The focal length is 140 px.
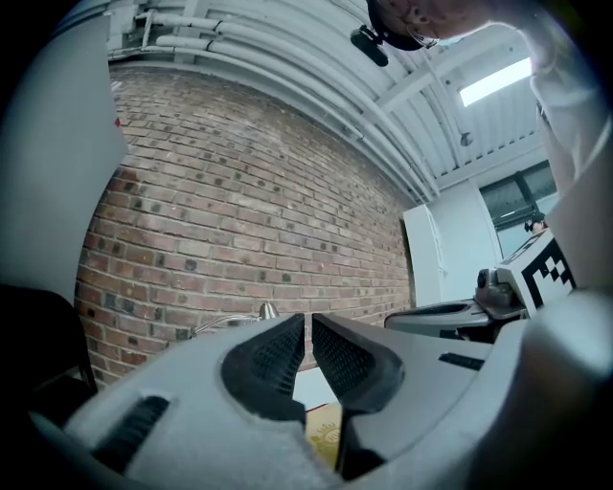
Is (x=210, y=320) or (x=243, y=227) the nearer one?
(x=210, y=320)

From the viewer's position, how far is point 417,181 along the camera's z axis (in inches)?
63.74

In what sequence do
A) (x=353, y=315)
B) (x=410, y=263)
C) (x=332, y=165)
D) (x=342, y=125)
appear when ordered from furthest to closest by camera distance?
(x=410, y=263), (x=342, y=125), (x=332, y=165), (x=353, y=315)

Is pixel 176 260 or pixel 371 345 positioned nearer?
pixel 371 345

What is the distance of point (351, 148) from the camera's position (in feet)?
4.147

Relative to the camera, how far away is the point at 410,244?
4.194 ft

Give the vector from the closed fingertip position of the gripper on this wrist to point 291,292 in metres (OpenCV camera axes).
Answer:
(-0.067, 0.147, 0.467)

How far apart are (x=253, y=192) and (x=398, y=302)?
1.315 m

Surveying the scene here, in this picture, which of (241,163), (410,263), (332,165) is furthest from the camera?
(410,263)

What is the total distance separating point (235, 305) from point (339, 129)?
163.0 centimetres

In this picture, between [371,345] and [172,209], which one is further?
[172,209]

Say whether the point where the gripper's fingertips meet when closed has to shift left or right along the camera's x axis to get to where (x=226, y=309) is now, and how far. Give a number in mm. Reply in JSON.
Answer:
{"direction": "left", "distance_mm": 277}

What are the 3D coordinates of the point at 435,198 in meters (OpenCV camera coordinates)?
(2.242, -0.789, 1.954)

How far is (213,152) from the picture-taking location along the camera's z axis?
523mm

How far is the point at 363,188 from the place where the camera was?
114.6 cm

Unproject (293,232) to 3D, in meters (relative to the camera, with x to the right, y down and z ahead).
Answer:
(-0.056, -0.054, 0.655)

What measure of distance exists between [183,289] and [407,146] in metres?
2.038

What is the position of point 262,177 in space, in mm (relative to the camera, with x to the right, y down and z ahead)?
(-204, -316, 636)

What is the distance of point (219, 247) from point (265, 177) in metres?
0.392

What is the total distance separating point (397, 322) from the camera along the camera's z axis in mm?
116

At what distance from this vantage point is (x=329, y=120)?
43.09 inches

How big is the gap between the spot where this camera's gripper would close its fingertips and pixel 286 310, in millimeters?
492

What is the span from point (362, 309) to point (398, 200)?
60.57 inches

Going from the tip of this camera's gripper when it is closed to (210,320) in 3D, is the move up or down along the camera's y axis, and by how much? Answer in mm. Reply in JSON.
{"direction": "down", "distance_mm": 197}

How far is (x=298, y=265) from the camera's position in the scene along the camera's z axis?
626mm

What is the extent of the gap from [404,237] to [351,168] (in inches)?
37.44

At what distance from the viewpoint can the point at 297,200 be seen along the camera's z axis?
28.10 inches
